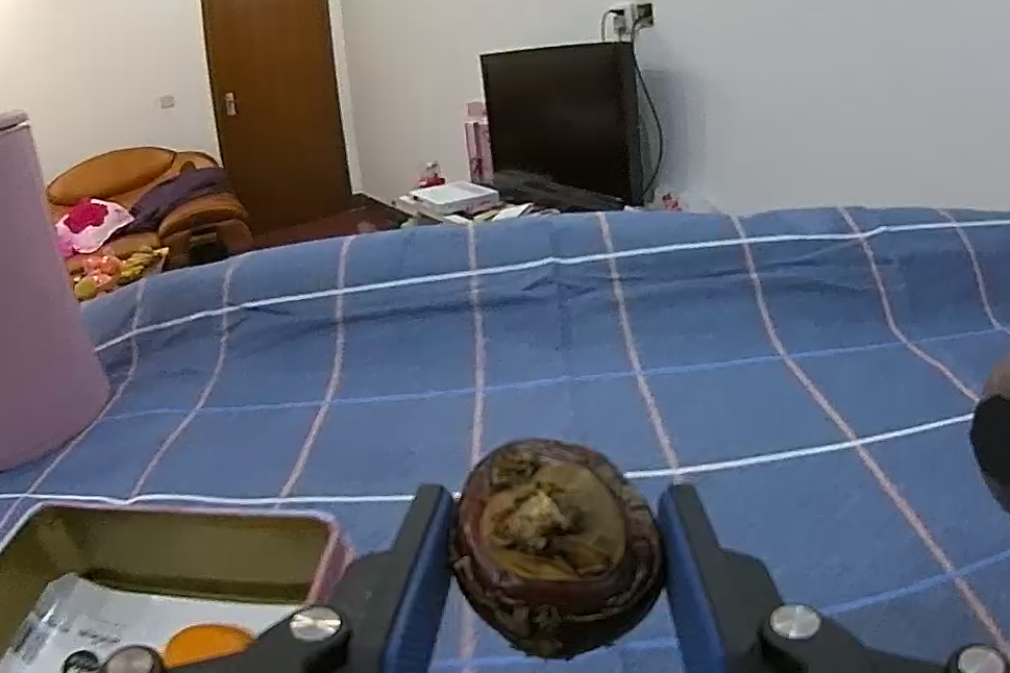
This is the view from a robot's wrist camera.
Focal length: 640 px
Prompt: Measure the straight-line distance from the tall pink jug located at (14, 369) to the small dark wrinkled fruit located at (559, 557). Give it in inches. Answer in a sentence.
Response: The 3D distance between the tall pink jug located at (14, 369) and the small dark wrinkled fruit located at (559, 557) comes to 15.4 inches.

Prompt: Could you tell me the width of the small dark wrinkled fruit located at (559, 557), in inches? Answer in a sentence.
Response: From the image, the width of the small dark wrinkled fruit located at (559, 557) is estimated at 1.4 inches.

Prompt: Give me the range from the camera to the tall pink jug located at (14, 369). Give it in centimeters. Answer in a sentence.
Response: Relative to the camera, the tall pink jug located at (14, 369) sits at a depth of 29.2 centimeters.

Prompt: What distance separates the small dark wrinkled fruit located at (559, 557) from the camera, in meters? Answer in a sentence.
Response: The small dark wrinkled fruit located at (559, 557) has a depth from the camera of 0.102 meters.

